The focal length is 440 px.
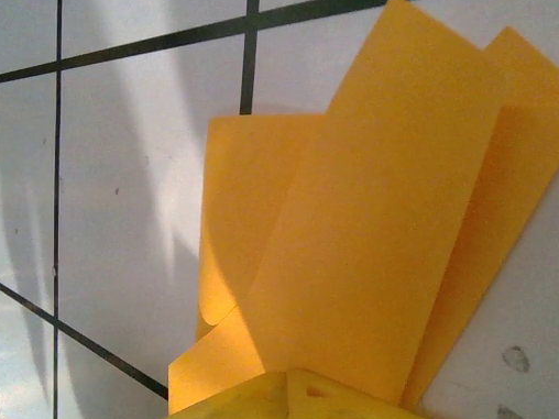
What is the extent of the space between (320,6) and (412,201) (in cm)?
4.7

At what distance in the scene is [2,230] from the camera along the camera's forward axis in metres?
0.207

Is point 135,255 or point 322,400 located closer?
point 322,400

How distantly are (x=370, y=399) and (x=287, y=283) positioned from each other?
0.082ft

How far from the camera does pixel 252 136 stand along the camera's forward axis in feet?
0.315

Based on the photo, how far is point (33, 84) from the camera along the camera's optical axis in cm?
17.9

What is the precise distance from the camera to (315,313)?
0.256 ft

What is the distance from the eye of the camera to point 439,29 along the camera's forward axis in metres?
0.063

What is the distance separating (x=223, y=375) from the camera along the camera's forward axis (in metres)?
0.099

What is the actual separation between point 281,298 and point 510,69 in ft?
0.175

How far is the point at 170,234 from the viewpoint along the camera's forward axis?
122 mm

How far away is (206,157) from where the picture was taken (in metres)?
0.108

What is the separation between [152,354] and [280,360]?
6.0cm

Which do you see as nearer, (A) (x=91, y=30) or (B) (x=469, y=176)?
(B) (x=469, y=176)

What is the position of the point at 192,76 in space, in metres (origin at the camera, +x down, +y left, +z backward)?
(-0.034, 0.023, -0.115)

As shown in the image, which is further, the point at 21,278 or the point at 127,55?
the point at 21,278

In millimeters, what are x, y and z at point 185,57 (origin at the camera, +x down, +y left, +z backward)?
(-40, 25, -116)

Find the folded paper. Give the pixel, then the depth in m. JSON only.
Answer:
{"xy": [365, 241], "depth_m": 0.070}
